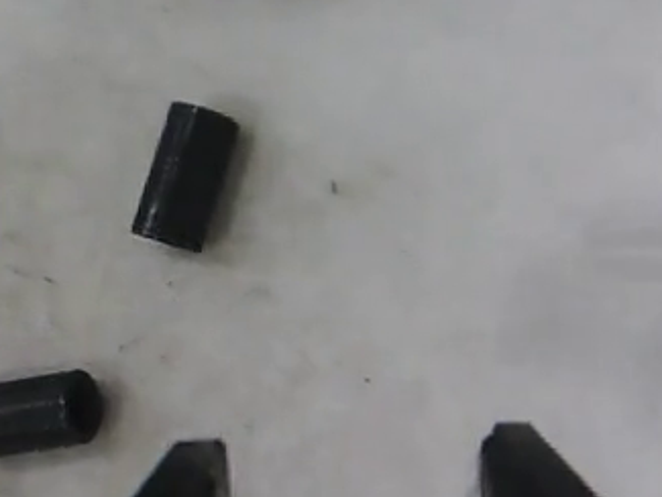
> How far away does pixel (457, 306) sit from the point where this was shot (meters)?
0.225 m
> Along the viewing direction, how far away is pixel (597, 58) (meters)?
0.224 m
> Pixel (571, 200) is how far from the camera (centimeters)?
22.1 cm
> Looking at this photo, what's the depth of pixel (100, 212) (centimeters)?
25.0 cm
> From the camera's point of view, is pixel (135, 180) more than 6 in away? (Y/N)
Y
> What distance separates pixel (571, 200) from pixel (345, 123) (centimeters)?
5.6 cm
